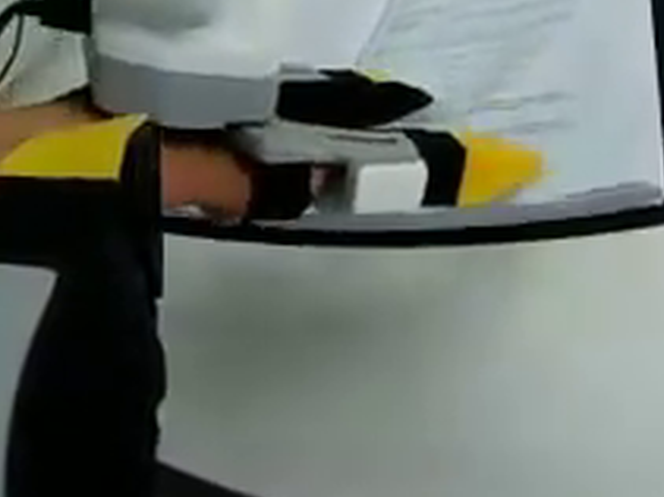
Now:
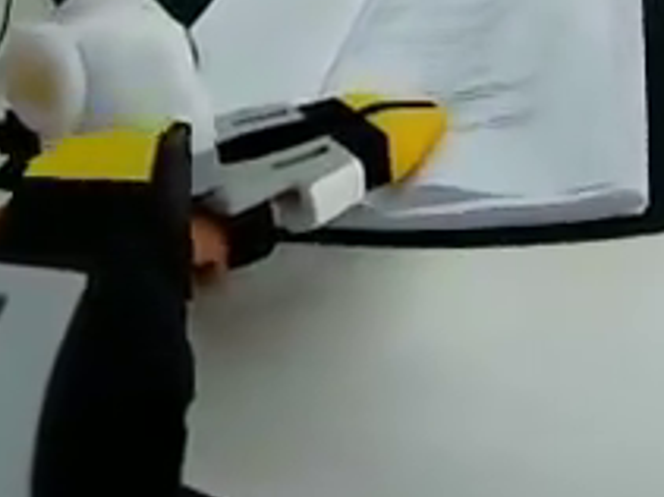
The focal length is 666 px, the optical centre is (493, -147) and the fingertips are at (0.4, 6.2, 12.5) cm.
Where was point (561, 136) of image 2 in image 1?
[580, 138]
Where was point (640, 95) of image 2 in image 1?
[653, 98]
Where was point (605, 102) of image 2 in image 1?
[620, 105]
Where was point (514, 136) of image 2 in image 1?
[535, 140]
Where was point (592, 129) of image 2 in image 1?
[609, 130]
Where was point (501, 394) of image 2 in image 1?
[530, 381]
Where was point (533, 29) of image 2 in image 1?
[547, 41]
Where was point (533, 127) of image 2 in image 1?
[553, 131]
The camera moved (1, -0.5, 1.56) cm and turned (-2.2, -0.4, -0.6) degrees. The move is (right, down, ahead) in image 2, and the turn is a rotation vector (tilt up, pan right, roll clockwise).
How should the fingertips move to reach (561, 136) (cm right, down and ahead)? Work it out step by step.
In image 1: (580, 138)
Lens distortion: large, but it mostly cancels out here
Corrected for the turn = (580, 138) rotated by (2.2, 0.4, 0.6) degrees = (581, 109)
Shift in y = 109 - 136 = -27 px
Pixels from centre = 109 - (-147) = 256 px
Depth = (focal length * move down - pixels from centre * move ahead) / shift = (666 * (-0.5) - 256 * 1.56) / (-27) = (-333 - 399.36) / (-27) = -732.36 / (-27) = 27.1 cm
Right of the camera ≈ 3.0 cm
Down from the camera ≈ 12.4 cm
From the fingertips = (right, down, depth) - fingertips = (3.0, 12.4, 27.1) - (0.4, 6.2, 12.5) = (2.6, 6.2, 14.6) cm
Between the fingers? no
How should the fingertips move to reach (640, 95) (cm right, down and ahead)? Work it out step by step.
In image 1: (653, 98)
Lens distortion: large, but it mostly cancels out here
Corrected for the turn = (653, 98) rotated by (2.2, 0.4, 0.6) degrees = (653, 71)
Shift in y = 71 - 95 = -24 px
Pixels from centre = 71 - (-147) = 218 px
Depth = (focal length * move down - pixels from centre * move ahead) / shift = (666 * (-0.5) - 218 * 1.56) / (-24) = (-333 - 340.08) / (-24) = -673.08 / (-24) = 28.0 cm
Right of the camera ≈ 6.6 cm
Down from the camera ≈ 10.9 cm
From the fingertips = (right, down, depth) - fingertips = (6.6, 10.9, 28.0) - (0.4, 6.2, 12.5) = (6.2, 4.7, 15.5) cm
Between the fingers? no
